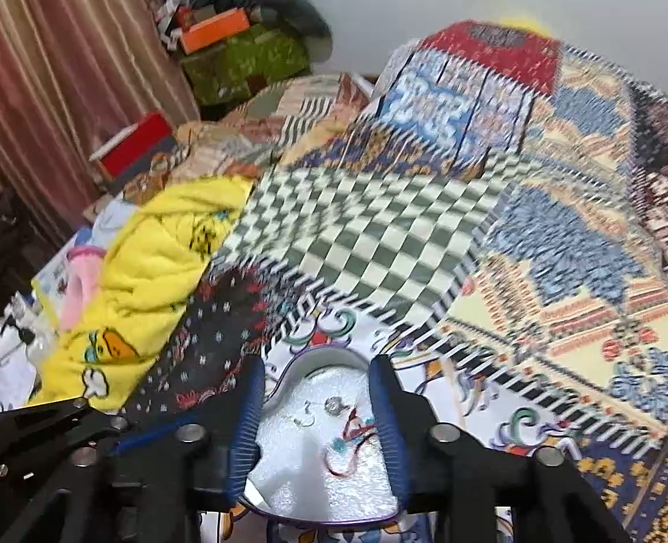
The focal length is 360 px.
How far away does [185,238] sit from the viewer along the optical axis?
431 millimetres

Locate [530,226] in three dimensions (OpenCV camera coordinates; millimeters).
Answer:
(143, -33, 230)

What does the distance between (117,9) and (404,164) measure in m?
1.692

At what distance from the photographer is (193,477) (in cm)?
6.1

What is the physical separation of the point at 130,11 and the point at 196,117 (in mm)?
689

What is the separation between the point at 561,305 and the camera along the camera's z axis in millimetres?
187

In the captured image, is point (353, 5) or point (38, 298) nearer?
point (38, 298)

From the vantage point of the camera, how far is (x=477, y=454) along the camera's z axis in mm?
66

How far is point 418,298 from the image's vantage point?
8.94 inches

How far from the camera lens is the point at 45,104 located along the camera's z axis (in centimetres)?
106.4

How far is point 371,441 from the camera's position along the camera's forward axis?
163mm

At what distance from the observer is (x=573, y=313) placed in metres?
0.181

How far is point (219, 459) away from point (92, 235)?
857 mm

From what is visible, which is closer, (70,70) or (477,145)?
(477,145)

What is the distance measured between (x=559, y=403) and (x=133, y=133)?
48.11 inches

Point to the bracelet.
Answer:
(350, 442)

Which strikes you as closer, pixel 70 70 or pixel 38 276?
pixel 38 276

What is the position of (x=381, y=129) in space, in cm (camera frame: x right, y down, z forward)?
(6.5, -19.0, 44.9)
